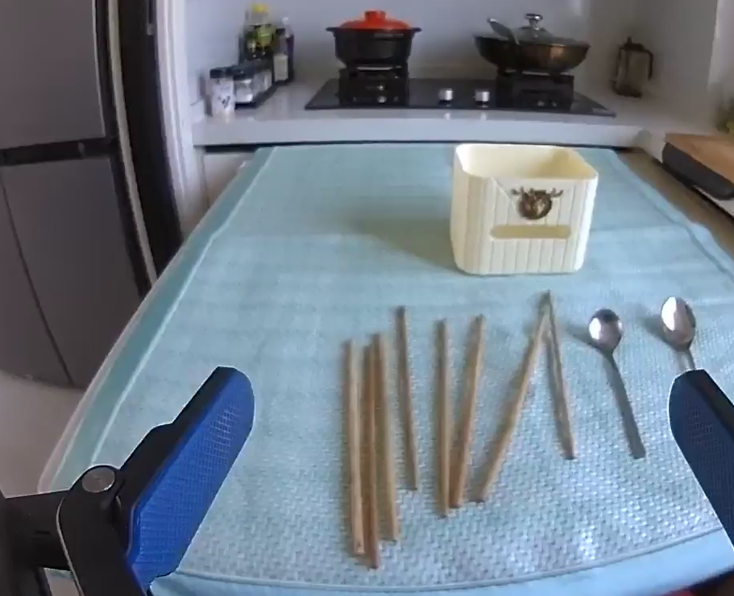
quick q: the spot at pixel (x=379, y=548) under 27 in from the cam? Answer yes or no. Yes.
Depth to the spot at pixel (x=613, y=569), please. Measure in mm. About 270 mm from the camera.
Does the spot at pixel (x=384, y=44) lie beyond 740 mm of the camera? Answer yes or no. Yes.
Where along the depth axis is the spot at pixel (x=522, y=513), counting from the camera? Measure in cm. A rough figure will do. Maybe 31 cm.
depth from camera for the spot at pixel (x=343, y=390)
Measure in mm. I'd say 436 mm.
